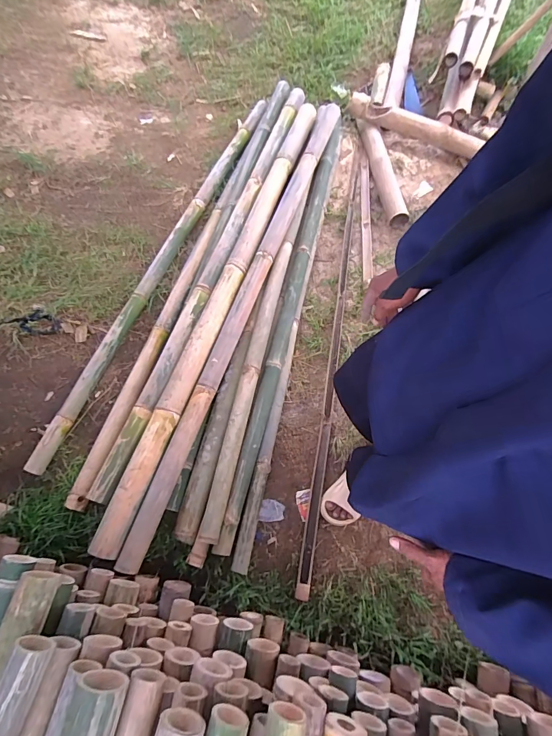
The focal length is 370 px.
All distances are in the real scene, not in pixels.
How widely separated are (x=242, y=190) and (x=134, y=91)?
93.6 centimetres

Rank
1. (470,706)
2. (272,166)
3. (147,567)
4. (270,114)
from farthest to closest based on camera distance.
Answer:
(270,114)
(272,166)
(147,567)
(470,706)

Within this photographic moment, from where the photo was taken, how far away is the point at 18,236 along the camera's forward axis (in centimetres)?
138.3

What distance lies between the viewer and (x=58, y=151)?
1.576 m

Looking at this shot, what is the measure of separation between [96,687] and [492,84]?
262.8cm

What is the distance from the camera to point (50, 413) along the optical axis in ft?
3.715

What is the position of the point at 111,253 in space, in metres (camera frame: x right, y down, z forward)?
(-0.629, -0.439, 1.404)

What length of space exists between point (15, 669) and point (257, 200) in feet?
4.585

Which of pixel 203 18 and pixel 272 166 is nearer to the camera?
pixel 272 166

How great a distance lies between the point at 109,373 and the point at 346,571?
949 mm

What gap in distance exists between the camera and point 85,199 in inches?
58.26

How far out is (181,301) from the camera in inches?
50.75

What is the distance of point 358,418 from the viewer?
890mm

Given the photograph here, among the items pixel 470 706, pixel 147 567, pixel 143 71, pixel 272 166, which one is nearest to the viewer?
pixel 470 706

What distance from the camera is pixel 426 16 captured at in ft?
6.496

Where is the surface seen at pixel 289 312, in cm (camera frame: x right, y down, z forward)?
(4.6, -19.2, 127.5)

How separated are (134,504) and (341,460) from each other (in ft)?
2.027

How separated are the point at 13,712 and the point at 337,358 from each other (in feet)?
3.747

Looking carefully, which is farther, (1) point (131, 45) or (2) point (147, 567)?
(1) point (131, 45)

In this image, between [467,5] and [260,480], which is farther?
[467,5]

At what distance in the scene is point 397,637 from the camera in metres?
0.979

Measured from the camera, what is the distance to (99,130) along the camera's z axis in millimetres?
1669

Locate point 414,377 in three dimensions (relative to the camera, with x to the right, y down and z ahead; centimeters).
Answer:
(15.4, 1.0, 40.7)
